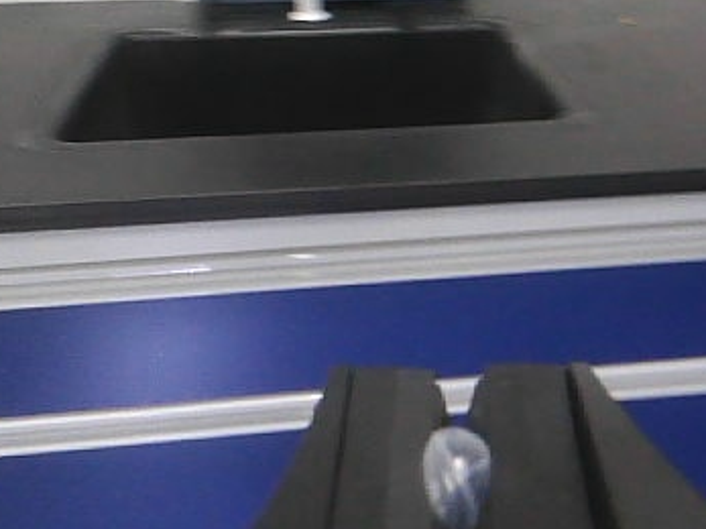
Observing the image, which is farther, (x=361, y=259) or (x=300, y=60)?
(x=300, y=60)

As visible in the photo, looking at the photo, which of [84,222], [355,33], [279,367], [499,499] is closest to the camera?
[499,499]

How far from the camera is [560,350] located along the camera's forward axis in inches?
37.36

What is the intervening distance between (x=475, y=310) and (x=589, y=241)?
12.3 centimetres

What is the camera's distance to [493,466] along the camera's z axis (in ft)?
0.31

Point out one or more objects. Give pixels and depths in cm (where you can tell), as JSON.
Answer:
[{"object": "transparent chemical", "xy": [458, 483]}, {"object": "blue cabinet fronts", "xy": [318, 330], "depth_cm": 92.7}]

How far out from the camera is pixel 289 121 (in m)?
1.35

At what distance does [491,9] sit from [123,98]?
1.753 feet

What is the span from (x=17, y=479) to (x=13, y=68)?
50.0cm

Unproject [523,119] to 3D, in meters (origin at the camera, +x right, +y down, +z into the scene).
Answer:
(0.199, -0.170, 1.151)

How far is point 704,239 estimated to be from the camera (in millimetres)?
909

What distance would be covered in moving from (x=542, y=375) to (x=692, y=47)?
3.943ft

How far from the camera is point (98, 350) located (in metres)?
0.93

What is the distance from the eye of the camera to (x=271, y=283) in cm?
90.7

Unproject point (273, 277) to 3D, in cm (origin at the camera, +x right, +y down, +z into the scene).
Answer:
(-7.0, 1.1, 90.4)

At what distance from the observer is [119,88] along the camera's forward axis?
4.098ft

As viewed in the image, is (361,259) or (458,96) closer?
(361,259)

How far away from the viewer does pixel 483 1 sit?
1472 millimetres
